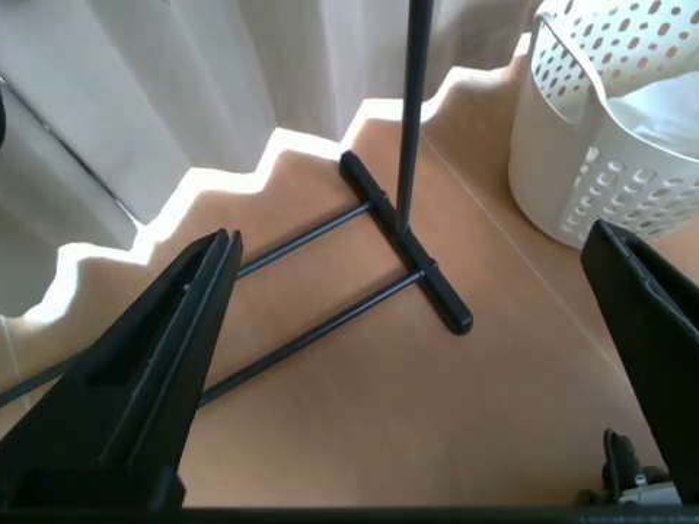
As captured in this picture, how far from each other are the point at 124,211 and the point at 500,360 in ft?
2.15

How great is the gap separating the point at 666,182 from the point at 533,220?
0.932 ft

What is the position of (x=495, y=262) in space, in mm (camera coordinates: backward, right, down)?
(-845, 261, 1)

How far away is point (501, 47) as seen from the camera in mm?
990

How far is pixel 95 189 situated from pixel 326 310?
0.40 meters

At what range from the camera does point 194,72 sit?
65.5 centimetres

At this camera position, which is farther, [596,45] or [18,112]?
[596,45]

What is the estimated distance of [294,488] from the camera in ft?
2.33

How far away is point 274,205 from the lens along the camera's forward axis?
92.5 centimetres

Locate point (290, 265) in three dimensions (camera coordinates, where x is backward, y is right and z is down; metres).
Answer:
(-0.867, -0.106, 0.006)

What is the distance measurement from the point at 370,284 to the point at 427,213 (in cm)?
18.2

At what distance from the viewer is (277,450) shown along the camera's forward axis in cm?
73.6

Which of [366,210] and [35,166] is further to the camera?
[366,210]

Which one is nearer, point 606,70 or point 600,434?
point 600,434

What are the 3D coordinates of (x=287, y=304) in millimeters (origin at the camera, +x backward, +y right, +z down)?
(-834, -107, 74)

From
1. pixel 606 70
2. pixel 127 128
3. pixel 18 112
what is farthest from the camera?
pixel 606 70

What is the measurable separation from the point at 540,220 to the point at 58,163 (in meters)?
0.74

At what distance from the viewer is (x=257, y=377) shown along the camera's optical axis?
787 mm

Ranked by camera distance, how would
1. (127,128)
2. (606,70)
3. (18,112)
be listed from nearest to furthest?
1. (18,112)
2. (127,128)
3. (606,70)

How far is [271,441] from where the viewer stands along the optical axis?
743 millimetres

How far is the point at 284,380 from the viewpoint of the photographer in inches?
30.79

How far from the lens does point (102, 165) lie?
689 mm

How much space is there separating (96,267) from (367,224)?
1.632 ft
